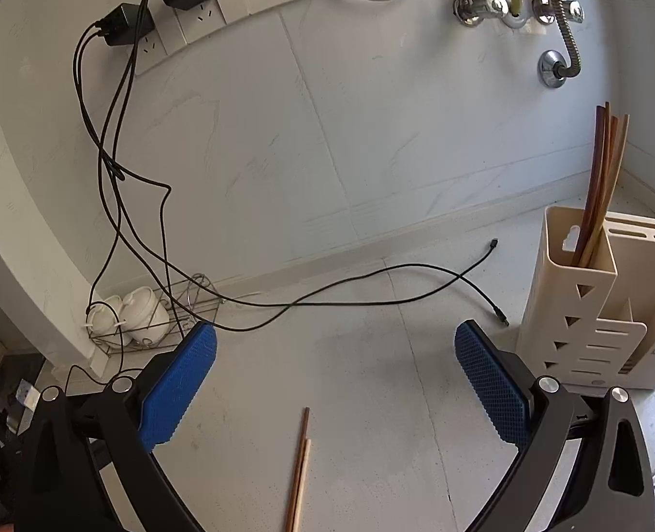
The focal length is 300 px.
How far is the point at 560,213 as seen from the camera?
0.628 ft

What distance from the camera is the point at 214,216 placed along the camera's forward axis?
427mm

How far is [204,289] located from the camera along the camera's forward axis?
490mm

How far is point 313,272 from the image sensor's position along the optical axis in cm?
49.2

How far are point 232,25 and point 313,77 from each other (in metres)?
0.126

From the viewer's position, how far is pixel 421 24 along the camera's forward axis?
0.262 metres

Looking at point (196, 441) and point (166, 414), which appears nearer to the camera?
point (166, 414)

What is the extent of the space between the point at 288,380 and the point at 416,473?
0.648 feet

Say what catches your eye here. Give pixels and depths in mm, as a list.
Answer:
- cream utensil holder (578, 313): 163 mm

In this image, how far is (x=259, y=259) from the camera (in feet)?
1.582

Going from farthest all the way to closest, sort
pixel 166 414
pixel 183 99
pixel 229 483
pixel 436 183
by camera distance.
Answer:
pixel 436 183 > pixel 183 99 > pixel 229 483 > pixel 166 414

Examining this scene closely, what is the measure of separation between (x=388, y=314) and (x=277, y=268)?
0.663ft

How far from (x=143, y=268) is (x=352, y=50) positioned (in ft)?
1.648

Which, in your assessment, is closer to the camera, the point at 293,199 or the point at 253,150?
the point at 253,150

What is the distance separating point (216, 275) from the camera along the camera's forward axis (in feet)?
1.638

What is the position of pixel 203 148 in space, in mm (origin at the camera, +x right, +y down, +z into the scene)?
(-171, -157, 357)

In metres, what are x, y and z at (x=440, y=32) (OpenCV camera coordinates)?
(0.142, -0.291, 0.267)

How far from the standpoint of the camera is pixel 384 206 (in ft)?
1.415
